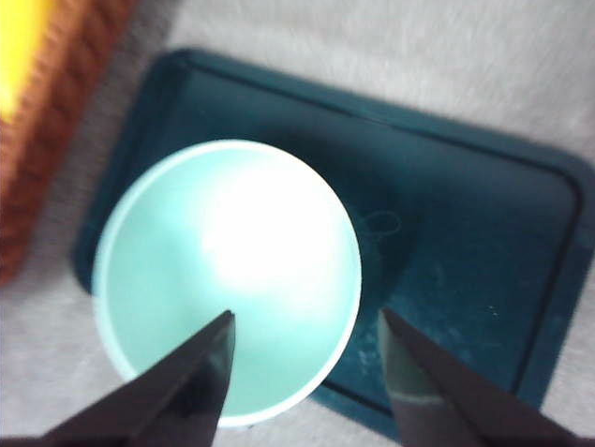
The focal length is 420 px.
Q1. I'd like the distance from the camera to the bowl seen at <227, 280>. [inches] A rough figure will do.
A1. Around 9 inches.

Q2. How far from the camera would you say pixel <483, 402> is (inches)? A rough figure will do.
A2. Maybe 3 inches.

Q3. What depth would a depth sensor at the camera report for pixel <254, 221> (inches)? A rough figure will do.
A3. Around 9 inches.

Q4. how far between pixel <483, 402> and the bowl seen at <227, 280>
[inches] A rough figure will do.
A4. My estimate is 7 inches.

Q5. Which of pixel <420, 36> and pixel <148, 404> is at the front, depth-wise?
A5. Pixel <148, 404> is in front.

